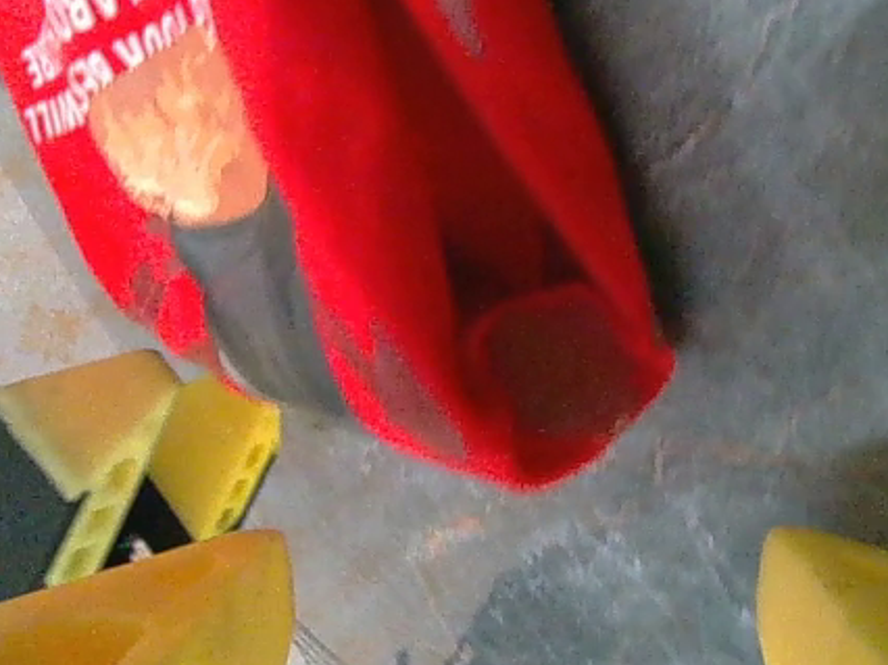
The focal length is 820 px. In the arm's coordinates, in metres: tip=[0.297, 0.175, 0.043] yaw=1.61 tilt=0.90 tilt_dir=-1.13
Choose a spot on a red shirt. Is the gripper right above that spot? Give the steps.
Red shirt: pixel (370, 163)
Spot straight below the gripper: (679, 437)
Offset right in the image ≈ -0.025 m
Offset up in the image ≈ 0.042 m
Image right, in the arm's axes = (cos(yaw), sin(yaw)) = (cos(1.61), sin(1.61)) = (-0.039, 0.999)
Image up, in the arm's axes = (-sin(yaw), cos(yaw)) = (-0.999, -0.039)
Move = offset right · image right + offset up · image up = -0.025 · (-0.039, 0.999) + 0.042 · (-0.999, -0.039) = (-0.041, -0.027) m
Target = tip + move = (0.297, 0.175) + (-0.041, -0.027) = (0.256, 0.148) m
Distance to move = √((-0.041)² + (-0.027)²) = 0.049 m
Lined up (within 0.02 m)? 0.049 ≥ 0.02, so no
